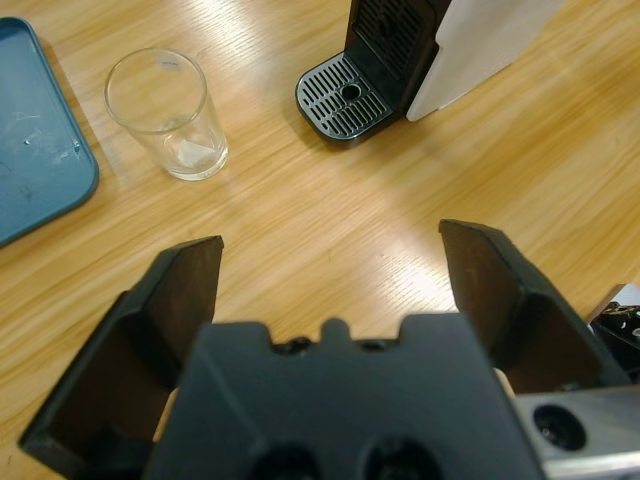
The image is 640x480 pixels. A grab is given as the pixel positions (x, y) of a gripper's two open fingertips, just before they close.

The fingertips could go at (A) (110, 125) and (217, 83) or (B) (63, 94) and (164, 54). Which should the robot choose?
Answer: A

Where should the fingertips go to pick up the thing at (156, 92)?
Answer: [[111, 129], [212, 78]]

